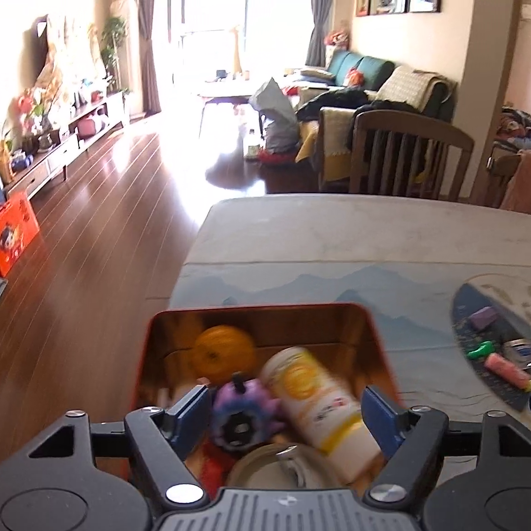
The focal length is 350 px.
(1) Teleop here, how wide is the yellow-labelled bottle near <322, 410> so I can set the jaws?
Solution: It's about 4.4 cm across.
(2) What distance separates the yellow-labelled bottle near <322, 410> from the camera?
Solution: 22.7 cm or so.
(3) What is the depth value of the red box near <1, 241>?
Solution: Approximately 142.3 cm.
